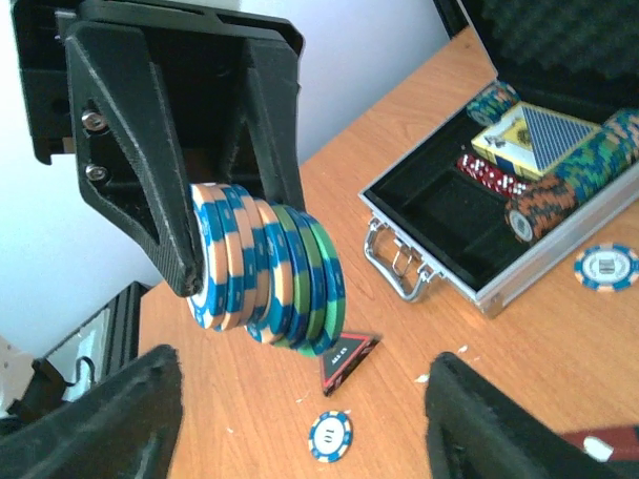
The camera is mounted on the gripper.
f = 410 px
Taking x to grow rightward, would the offset dx = x_object - x_centre for the open case at <433, 222> be positive or negative? positive
For a person standing where the camera is and facing the same way, which hand, left or right, is nearer to the open case at <433, 222>? right
